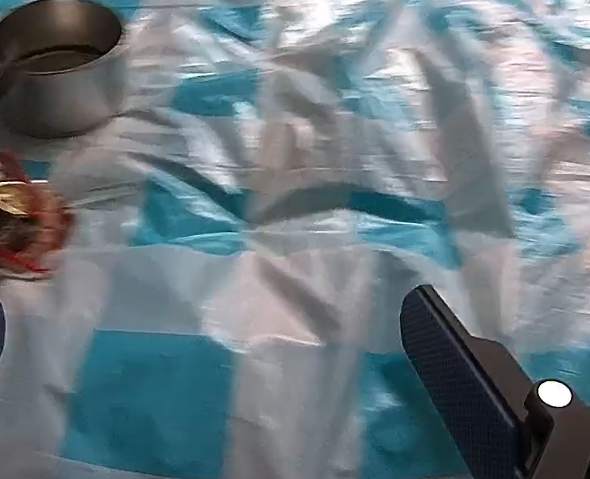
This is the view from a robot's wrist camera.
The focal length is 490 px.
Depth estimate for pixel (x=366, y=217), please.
around 26.3 centimeters
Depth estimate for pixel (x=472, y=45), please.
around 35.6 centimeters
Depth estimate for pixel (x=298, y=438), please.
around 16.4 centimeters
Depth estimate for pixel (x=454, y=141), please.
around 28.7 centimeters
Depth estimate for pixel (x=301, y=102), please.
around 30.0 centimeters
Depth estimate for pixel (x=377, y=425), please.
around 17.8 centimeters
